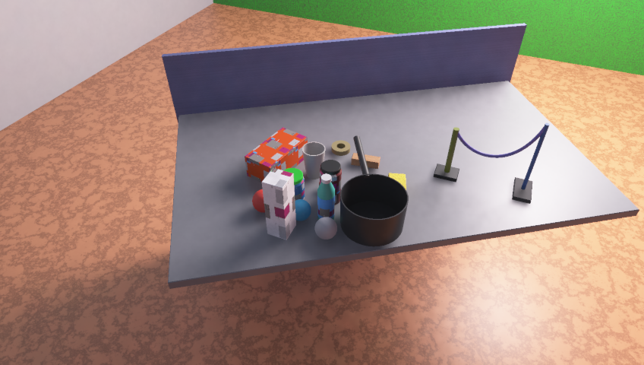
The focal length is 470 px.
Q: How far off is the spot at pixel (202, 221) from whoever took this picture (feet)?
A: It's roughly 4.8 ft from the lens.
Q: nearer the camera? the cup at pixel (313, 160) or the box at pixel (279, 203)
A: The box is in front.
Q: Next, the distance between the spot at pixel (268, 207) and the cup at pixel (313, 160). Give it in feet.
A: I get 0.9 ft.
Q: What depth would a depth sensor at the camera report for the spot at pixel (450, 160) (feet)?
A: Somewhere near 5.1 ft.
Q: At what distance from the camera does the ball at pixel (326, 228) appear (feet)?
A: Around 4.4 ft.
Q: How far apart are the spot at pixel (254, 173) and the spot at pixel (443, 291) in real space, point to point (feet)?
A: Best guess: 3.7 ft.
